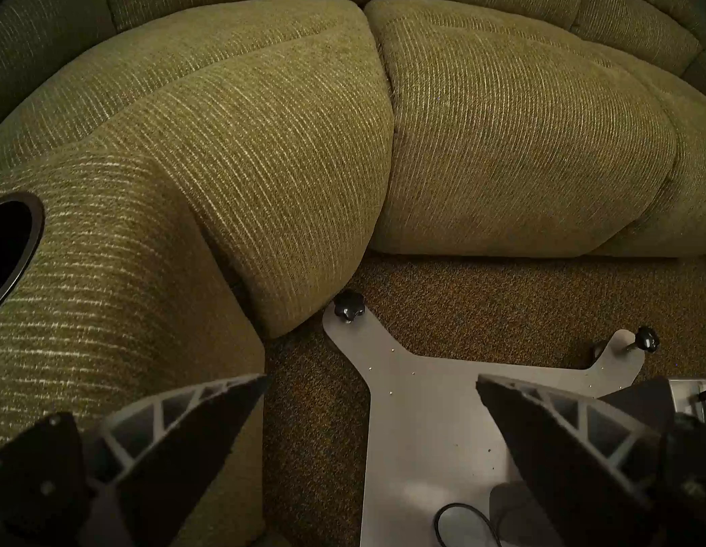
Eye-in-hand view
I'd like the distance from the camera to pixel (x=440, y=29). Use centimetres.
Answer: about 52.1 cm
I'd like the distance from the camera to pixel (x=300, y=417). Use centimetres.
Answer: about 60.4 cm
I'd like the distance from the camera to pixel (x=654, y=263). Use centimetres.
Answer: about 88.9 cm
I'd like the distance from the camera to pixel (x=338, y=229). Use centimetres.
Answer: about 45.2 cm
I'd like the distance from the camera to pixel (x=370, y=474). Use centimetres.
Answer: about 50.9 cm
